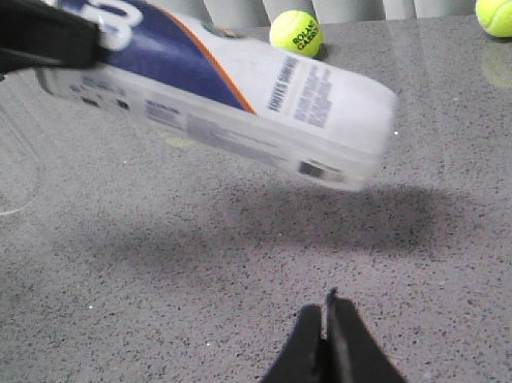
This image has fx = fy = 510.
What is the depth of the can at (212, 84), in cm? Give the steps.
Actual size: about 6.4 cm
Edges: (194, 139), (229, 37)
Apparent size = sqrt((229 - 194)^2 + (139 - 37)^2) = 108 px
Distance = focal length * actual size / apparent size = 510 * 6.4 / 108 = 30.2 cm
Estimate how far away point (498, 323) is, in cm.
30.9
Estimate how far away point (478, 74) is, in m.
0.537
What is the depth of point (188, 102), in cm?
29.6
